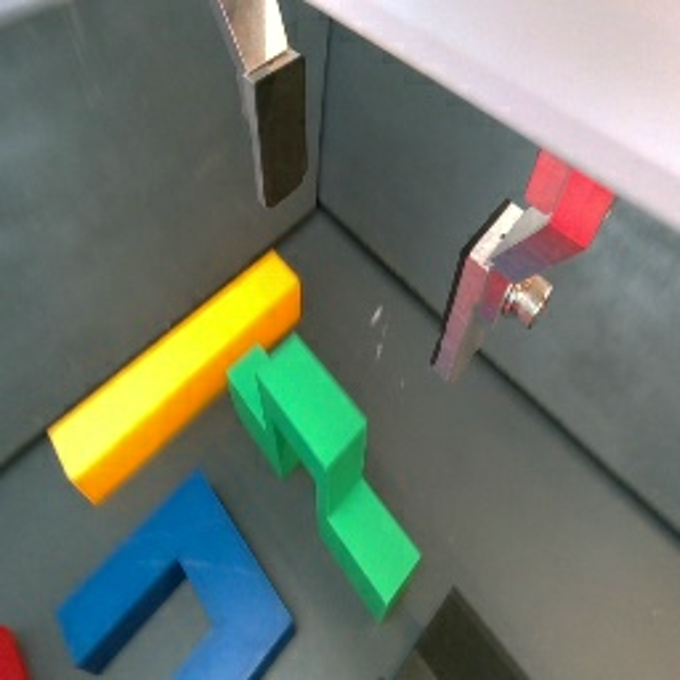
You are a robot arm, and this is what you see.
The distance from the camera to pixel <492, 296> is 11 cm.
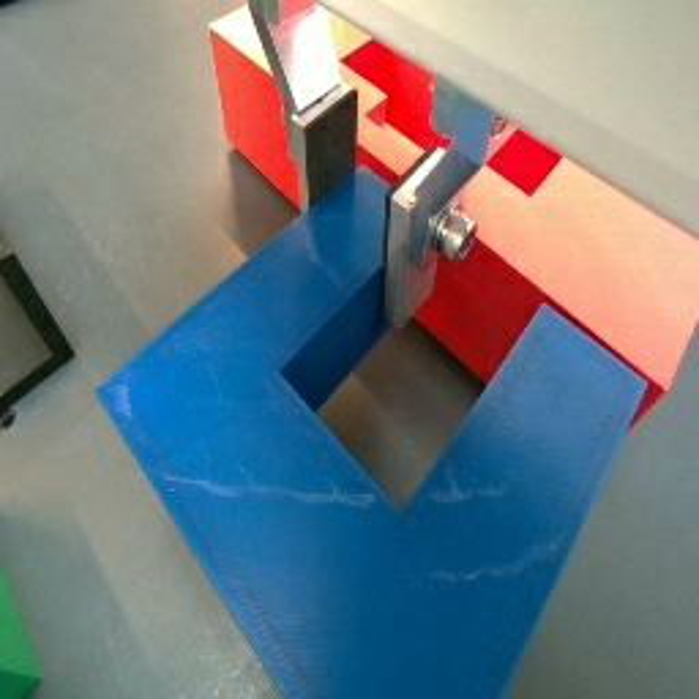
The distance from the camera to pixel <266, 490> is 10 cm.
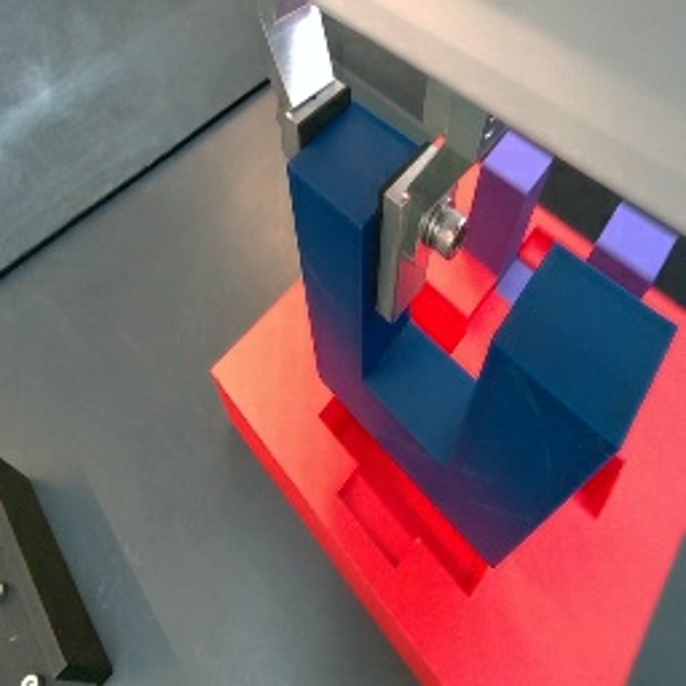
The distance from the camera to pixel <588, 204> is 35 cm.
